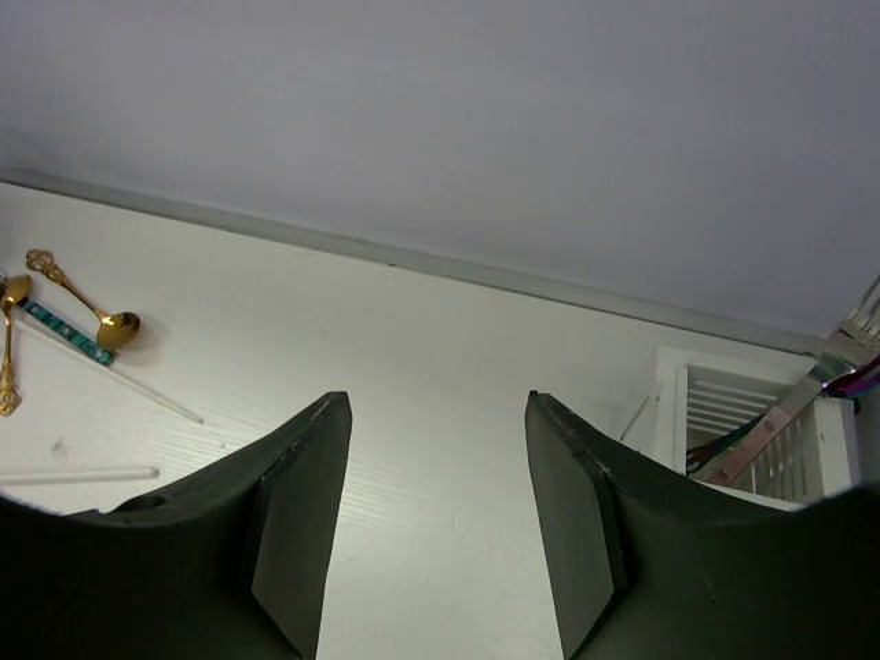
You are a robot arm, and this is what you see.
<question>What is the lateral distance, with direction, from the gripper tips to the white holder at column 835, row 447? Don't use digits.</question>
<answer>Right: twenty-three centimetres.</answer>
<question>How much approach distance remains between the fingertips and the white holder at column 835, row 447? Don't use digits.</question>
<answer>Seven centimetres.</answer>
